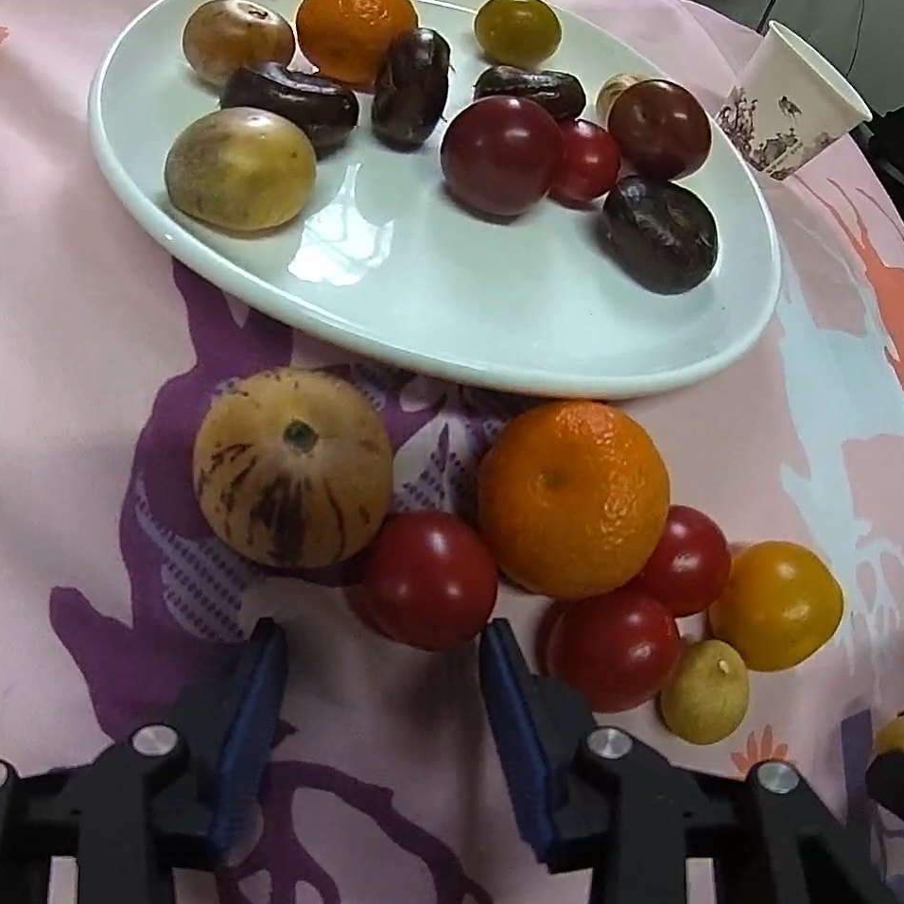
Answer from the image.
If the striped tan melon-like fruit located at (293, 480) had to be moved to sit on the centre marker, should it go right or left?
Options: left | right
right

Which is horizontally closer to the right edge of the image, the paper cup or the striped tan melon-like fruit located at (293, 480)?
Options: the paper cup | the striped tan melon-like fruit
the paper cup

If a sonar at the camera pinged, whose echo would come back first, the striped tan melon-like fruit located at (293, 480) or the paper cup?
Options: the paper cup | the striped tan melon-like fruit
the striped tan melon-like fruit

